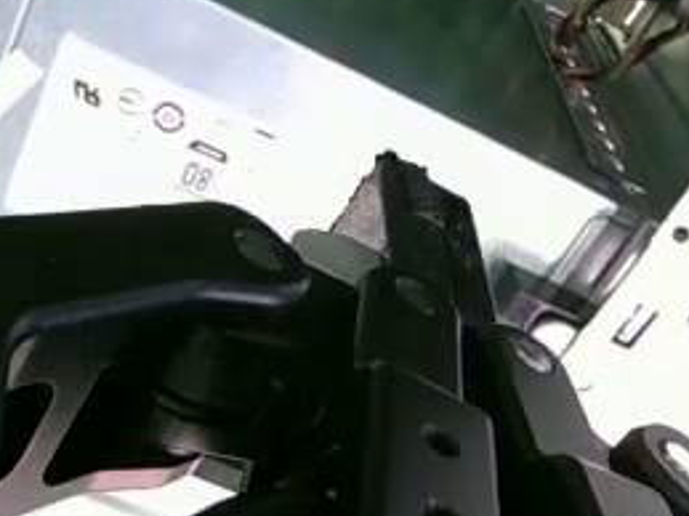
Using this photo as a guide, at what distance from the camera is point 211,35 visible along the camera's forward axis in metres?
0.208

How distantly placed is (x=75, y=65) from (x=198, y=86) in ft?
0.081

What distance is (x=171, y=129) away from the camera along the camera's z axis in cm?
21.8

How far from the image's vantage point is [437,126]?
216mm

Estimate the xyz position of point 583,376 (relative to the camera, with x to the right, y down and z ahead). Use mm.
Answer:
(52, 26, 229)

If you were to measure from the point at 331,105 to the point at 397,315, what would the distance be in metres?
0.104

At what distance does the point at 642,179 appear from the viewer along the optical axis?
9.48 inches

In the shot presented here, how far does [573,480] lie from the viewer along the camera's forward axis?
10.1 cm

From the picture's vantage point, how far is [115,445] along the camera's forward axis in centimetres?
10.7

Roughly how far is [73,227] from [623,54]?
0.664ft

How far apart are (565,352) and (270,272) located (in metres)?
0.127

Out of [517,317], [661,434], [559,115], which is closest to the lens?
[661,434]

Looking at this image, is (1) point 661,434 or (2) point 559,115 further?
(2) point 559,115

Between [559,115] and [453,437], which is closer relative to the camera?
[453,437]

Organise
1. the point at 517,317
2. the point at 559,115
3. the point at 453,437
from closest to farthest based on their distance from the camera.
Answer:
the point at 453,437 < the point at 517,317 < the point at 559,115

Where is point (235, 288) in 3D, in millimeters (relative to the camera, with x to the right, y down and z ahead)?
(-11, 3, 109)

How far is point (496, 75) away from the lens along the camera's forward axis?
258 mm

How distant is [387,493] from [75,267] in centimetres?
3.8

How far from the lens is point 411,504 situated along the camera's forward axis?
85 mm

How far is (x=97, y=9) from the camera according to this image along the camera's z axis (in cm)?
20.6

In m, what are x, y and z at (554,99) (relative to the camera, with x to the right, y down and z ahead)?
(0.052, -0.039, 0.265)

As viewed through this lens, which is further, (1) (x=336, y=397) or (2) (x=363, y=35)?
(2) (x=363, y=35)
